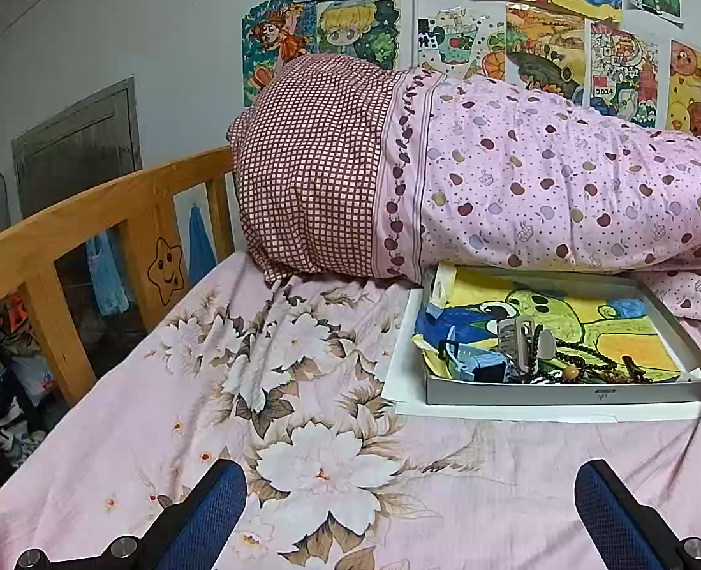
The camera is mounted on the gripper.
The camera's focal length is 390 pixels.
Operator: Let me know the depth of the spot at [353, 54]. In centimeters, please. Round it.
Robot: about 105 cm
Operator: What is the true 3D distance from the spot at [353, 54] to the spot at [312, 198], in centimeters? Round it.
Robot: about 78 cm
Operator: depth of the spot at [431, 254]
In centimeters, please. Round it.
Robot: about 52 cm
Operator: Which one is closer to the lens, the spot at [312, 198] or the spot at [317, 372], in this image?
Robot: the spot at [317, 372]
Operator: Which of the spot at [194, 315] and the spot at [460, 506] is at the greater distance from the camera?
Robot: the spot at [194, 315]
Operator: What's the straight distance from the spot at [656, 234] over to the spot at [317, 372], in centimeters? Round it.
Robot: about 47 cm
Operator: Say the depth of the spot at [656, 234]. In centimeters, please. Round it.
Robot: about 40 cm
